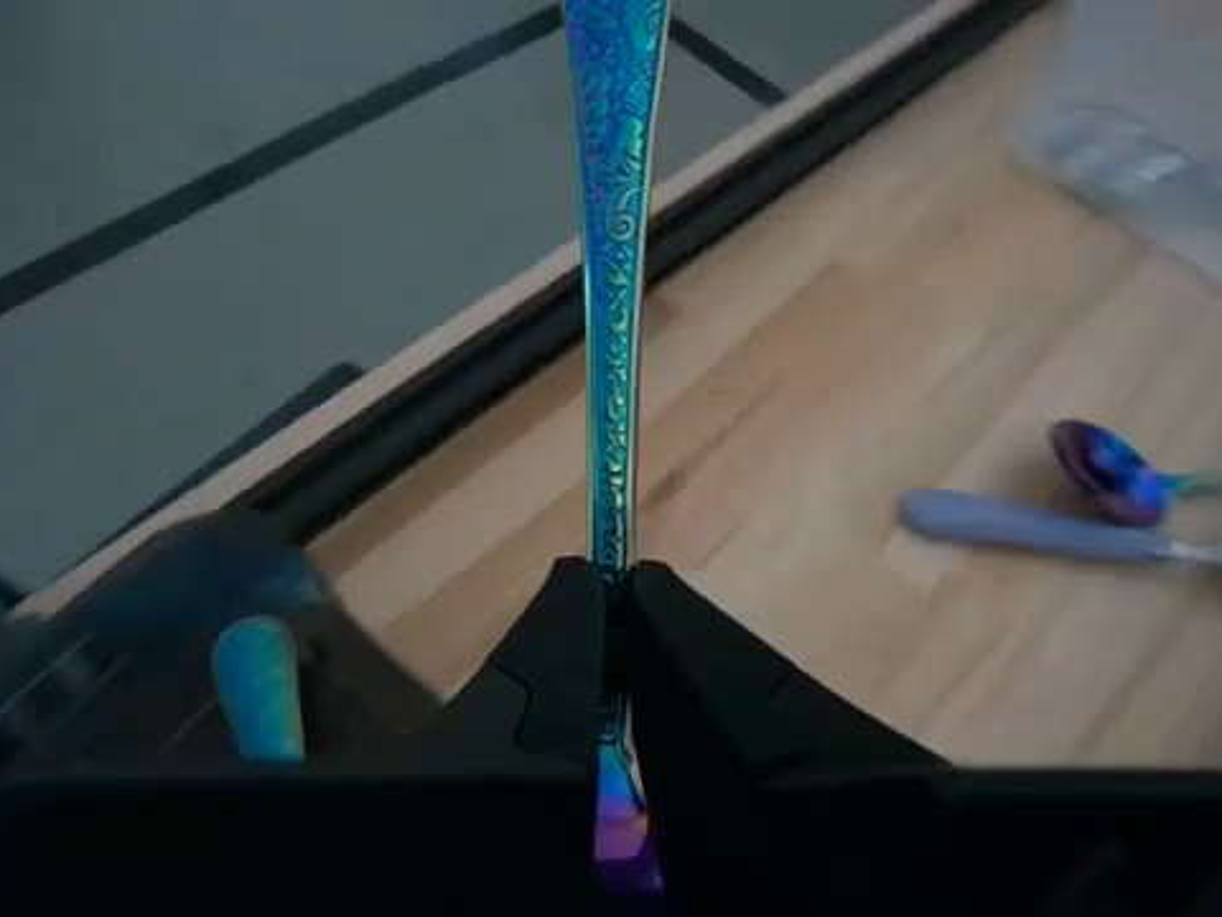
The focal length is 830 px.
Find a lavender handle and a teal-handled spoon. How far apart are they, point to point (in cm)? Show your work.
Lavender handle: at (943, 513), depth: about 29.6 cm
Teal-handled spoon: at (1131, 487), depth: about 29.5 cm
Offset across the image: about 6.9 cm
Depth offset = 29.6 - 29.5 = 0.1 cm
Total distance = sqrt(offset across the image^2 + depth offset^2) = sqrt(6.9^2 + 0.1^2) = 6.9 cm
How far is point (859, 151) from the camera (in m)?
0.396
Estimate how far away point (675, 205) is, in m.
0.341
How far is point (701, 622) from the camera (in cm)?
8.6
